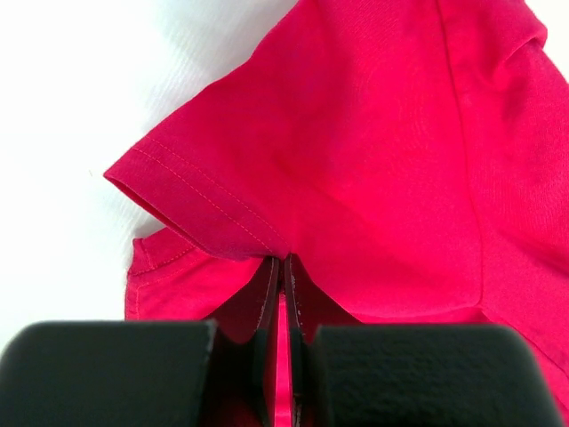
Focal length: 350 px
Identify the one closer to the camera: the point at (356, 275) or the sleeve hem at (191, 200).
sleeve hem at (191, 200)
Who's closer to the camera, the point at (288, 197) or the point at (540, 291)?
point at (288, 197)
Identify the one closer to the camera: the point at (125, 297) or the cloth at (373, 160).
cloth at (373, 160)
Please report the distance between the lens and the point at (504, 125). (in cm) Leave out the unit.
16.1
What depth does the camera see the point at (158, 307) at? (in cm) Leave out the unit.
20.4
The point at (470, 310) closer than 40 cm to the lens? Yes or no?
Yes
